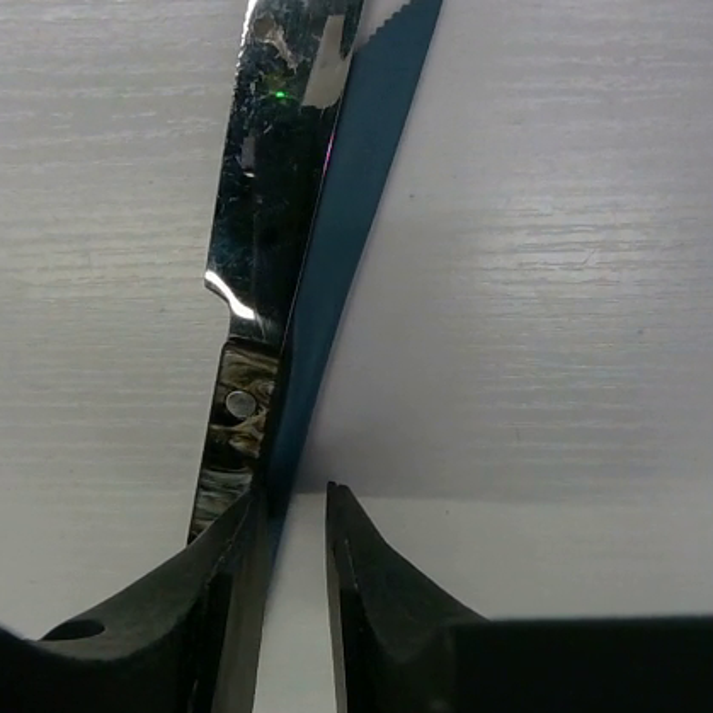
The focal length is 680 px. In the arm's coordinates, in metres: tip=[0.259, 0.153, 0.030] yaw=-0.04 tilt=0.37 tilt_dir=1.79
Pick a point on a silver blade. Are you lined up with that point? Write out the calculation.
Silver blade: at (295, 41)
Spot straight below the gripper: (300, 479)
Error right in the image ≈ 0.001 m
Error up in the image ≈ 0.089 m
Image right, in the arm's axes = (cos(yaw), sin(yaw)) = (cos(-0.04), sin(-0.04)) = (0.999, -0.040)
Image up, in the arm's axes = (-sin(yaw), cos(yaw)) = (0.040, 0.999)
Move = error right × image right + error up × image up = 0.001 × (0.999, -0.040) + 0.089 × (0.040, 0.999) = (0.005, 0.089) m
Goal = tip + move = (0.259, 0.153) + (0.005, 0.089) = (0.264, 0.242) m
Distance to move = √(0.005² + 0.089²) = 0.089 m
Lined up (within 0.02 m)? 0.089 ≥ 0.02, so no
